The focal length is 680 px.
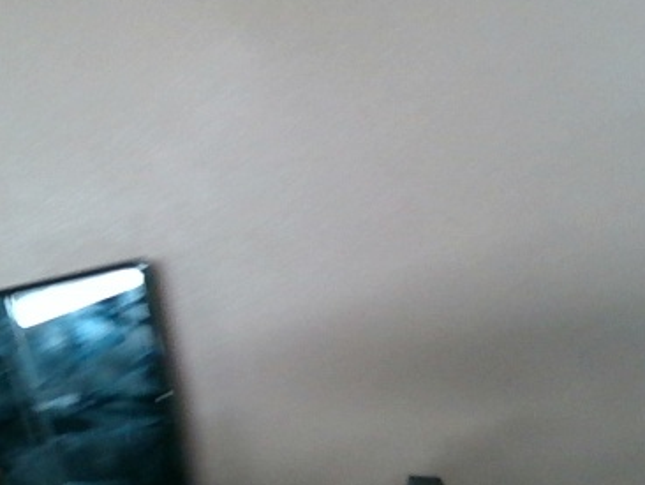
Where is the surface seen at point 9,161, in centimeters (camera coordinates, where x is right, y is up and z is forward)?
(-10.6, 2.7, 22.1)

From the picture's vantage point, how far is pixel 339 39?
0.735 ft

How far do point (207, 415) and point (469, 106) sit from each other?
13.0 cm

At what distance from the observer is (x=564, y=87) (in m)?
0.224

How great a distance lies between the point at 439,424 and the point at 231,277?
80mm

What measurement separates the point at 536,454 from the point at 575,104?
110 millimetres

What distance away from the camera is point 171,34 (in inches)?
8.80

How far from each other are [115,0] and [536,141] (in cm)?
14.6

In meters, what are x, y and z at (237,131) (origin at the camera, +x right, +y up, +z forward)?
(-0.028, 0.036, 0.222)

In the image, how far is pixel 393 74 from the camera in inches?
8.80

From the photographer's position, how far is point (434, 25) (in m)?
0.225

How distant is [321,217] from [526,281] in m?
0.067

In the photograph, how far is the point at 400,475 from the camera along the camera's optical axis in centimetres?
21.6

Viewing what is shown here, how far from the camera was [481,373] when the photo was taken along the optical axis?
0.218 meters

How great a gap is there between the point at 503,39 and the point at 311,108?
65 mm

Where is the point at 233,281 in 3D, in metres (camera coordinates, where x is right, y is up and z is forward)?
(-0.029, -0.013, 0.219)

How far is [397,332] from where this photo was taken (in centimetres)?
21.9

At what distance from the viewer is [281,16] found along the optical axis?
0.736ft
